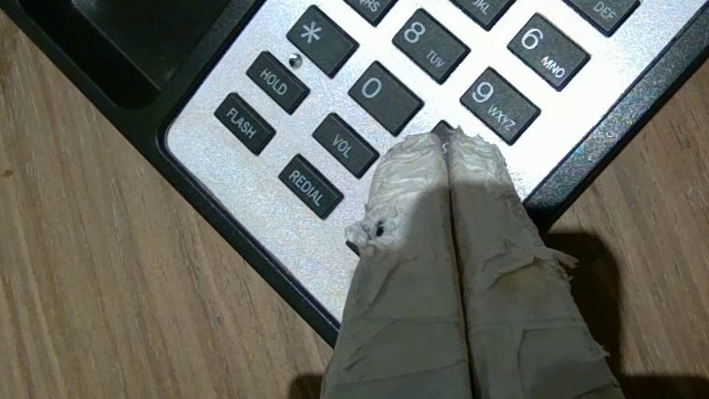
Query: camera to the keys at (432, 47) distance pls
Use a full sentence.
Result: The range from the camera to the keys at (432, 47) is 0.130 metres.
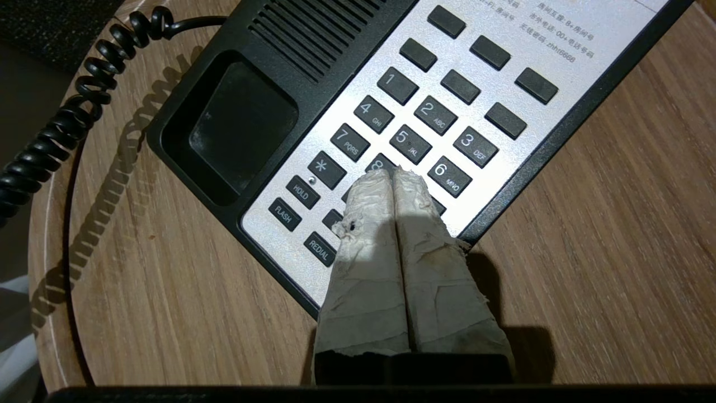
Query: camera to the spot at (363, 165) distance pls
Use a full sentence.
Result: The range from the camera to the spot at (363, 165) is 0.149 metres.
